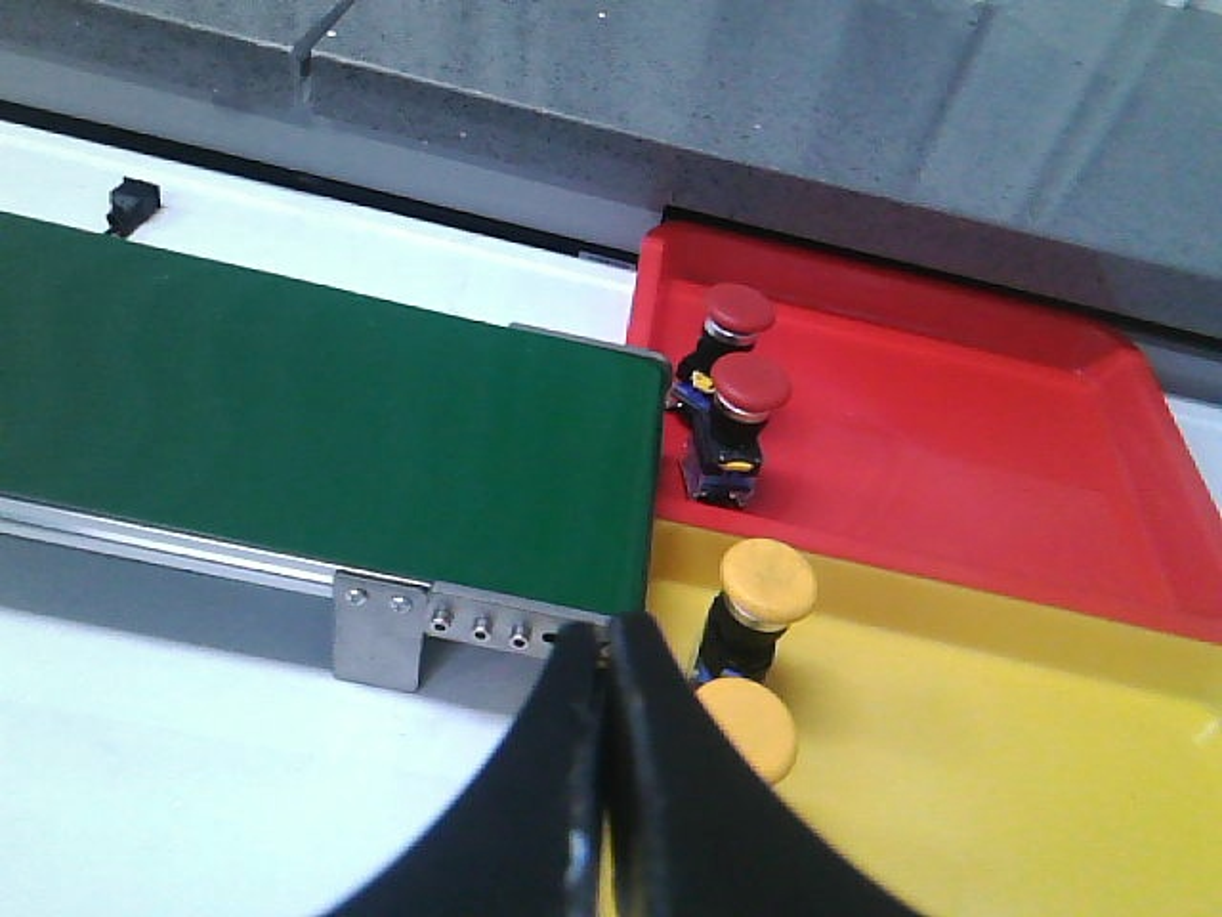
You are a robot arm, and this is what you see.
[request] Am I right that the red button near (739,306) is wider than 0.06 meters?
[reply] No.
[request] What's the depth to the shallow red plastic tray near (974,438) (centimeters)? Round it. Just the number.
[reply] 56
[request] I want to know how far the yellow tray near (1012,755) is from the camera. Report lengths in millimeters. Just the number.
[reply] 407
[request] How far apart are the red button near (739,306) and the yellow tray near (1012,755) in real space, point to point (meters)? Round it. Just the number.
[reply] 0.24
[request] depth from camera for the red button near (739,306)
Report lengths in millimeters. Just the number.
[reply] 472
